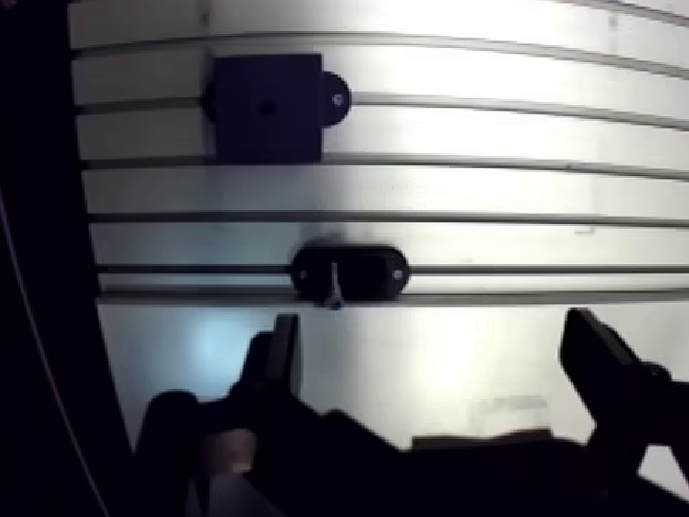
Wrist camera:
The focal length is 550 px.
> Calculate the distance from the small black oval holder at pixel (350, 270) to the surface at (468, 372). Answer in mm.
around 162 mm
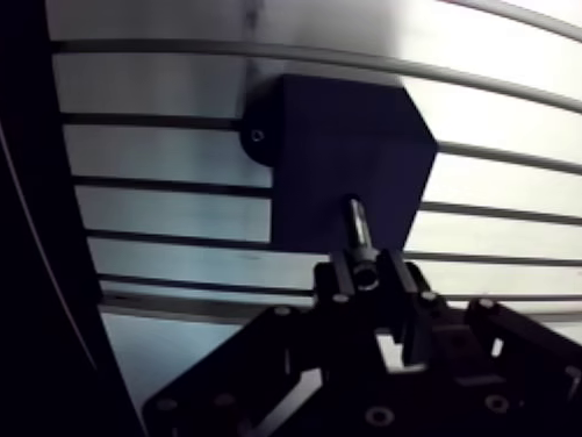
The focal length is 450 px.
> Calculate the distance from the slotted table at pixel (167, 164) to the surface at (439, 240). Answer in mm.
around 210 mm
